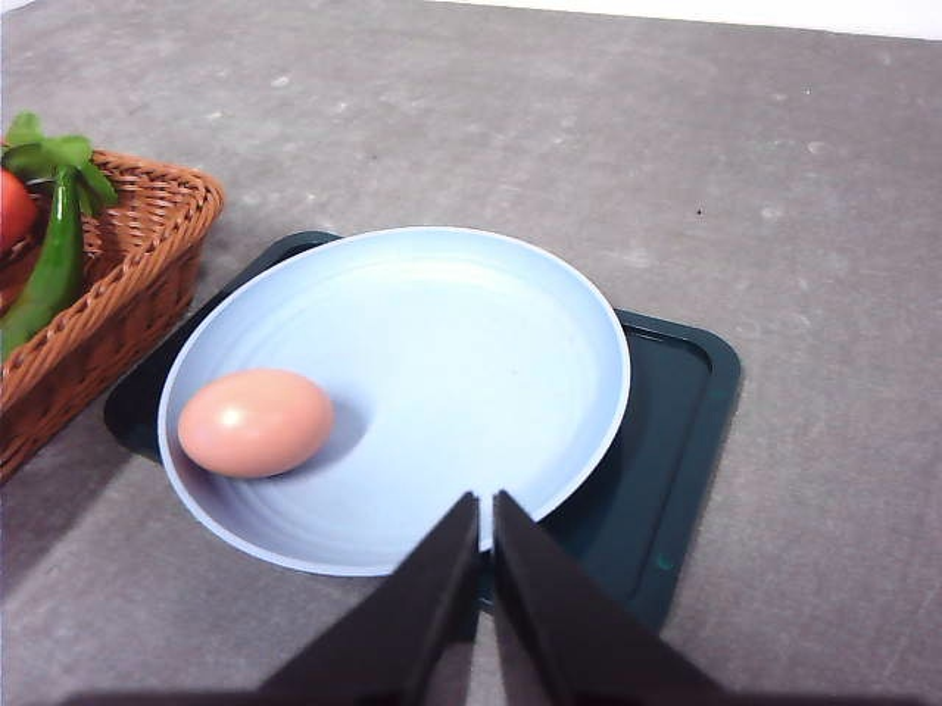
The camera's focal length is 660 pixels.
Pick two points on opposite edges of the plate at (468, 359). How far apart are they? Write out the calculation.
True size: about 19.0 cm
Opposite edges: (162, 455), (624, 342)
Apparent size = sqrt((624 - 162)^2 + (455 - 342)^2) = 476 px
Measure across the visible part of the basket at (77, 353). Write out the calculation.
True size: about 14.6 cm
Opposite edges: (54, 432), (169, 165)
Apparent size = sqrt((169 - 54)^2 + (432 - 165)^2) = 291 px
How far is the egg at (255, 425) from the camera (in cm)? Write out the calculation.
True size: about 4.4 cm
Opposite edges: (242, 370), (268, 476)
Apparent size = sqrt((268 - 242)^2 + (476 - 370)^2) = 109 px
Depth = focal length * true size / apparent size = 660 * 4.4 / 109 = 26.6 cm
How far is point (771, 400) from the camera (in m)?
0.298
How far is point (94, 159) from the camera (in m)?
0.366
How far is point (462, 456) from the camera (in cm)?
27.8
